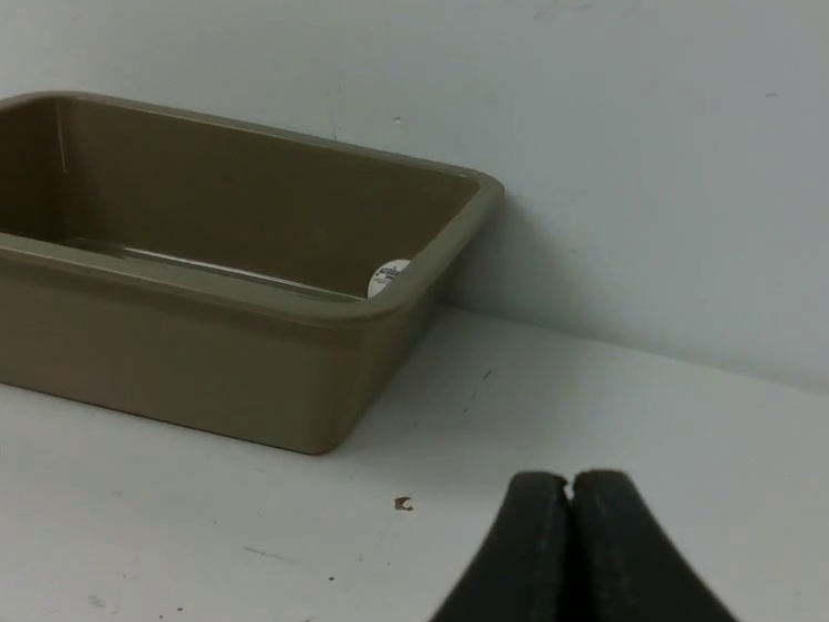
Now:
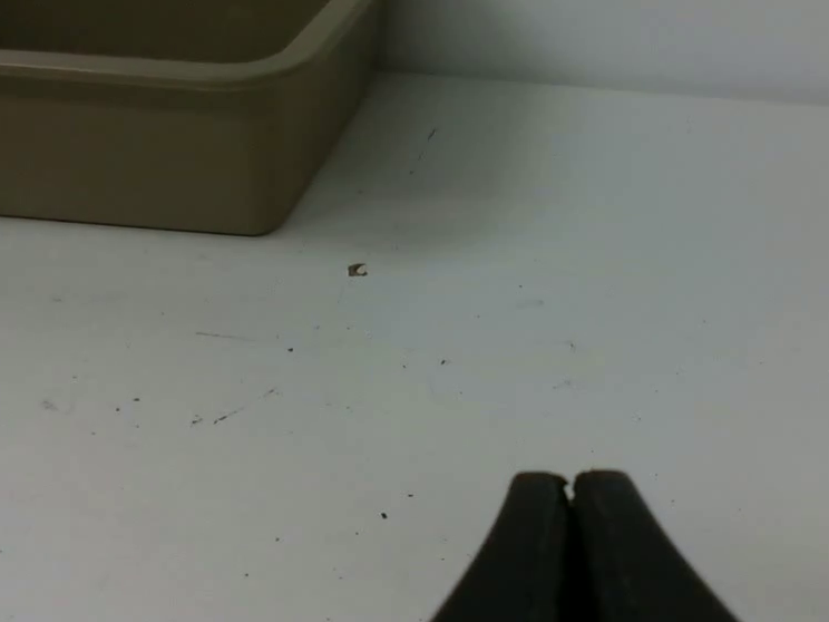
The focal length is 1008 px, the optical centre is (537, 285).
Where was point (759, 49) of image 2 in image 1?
[802, 339]
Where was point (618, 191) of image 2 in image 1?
[659, 458]
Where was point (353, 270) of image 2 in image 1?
[400, 503]
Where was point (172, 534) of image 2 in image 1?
out of view
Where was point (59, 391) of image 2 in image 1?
[107, 590]
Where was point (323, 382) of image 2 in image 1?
[359, 618]
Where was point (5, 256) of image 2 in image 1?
[76, 443]
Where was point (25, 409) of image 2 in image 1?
[72, 604]
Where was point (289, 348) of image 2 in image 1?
[330, 576]
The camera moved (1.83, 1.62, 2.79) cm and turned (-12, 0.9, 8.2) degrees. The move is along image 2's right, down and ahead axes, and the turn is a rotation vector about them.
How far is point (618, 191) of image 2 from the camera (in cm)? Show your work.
Match in image 1: (659, 458)
Lens distortion: small
Without the rotation = (659, 458) rotated by (12, -0.9, -8.2) degrees = (650, 228)
Parallax in y = 228 - 191 = 37 px
Pixels from centre = 228 - 285 = -57 px
Depth = (focal length * move down - pixels from centre * move ahead) / parallax = (1008 * 1.62 - (-57) * 2.79) / 37 = (1632.96 - (-159.03)) / 37 = 1791.99 / 37 = 48.4 cm
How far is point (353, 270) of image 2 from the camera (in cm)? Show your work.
Match in image 1: (400, 503)
Lens distortion: small
Without the rotation = (400, 503) rotated by (12, -0.9, -8.2) degrees = (404, 307)
Parallax in x = 404 - 353 = 51 px
Pixels from centre = 404 - 537 = -133 px
Depth = (focal length * move right - pixels from centre * move ahead) / parallax = (1008 * 1.83 - (-133) * 2.79) / 51 = (1844.64 - (-371.07)) / 51 = 2215.71 / 51 = 43.4 cm
